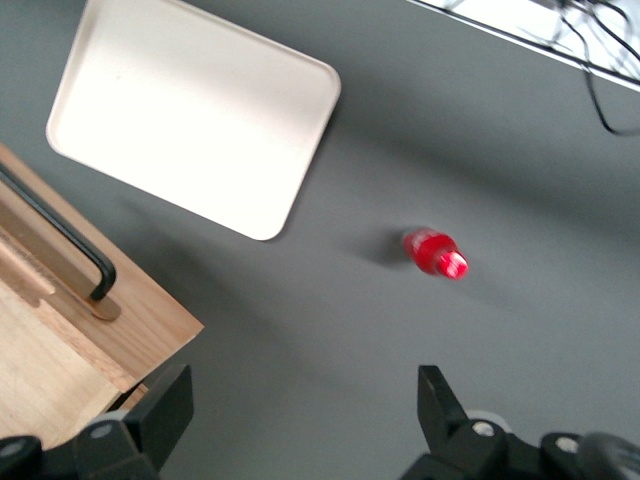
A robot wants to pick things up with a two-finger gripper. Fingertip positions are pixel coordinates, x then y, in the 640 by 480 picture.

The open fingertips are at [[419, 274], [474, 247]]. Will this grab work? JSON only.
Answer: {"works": true}

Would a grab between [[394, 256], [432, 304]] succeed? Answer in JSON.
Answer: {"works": false, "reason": "misses"}

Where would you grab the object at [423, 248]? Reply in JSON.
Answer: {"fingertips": [[424, 282], [460, 230]]}

